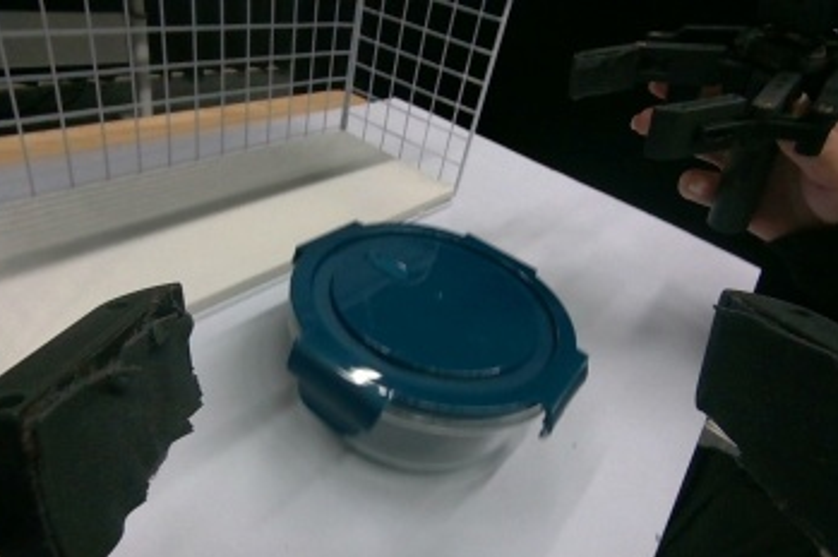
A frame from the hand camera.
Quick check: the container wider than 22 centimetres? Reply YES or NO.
NO.
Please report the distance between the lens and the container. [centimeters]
24.8 centimetres.
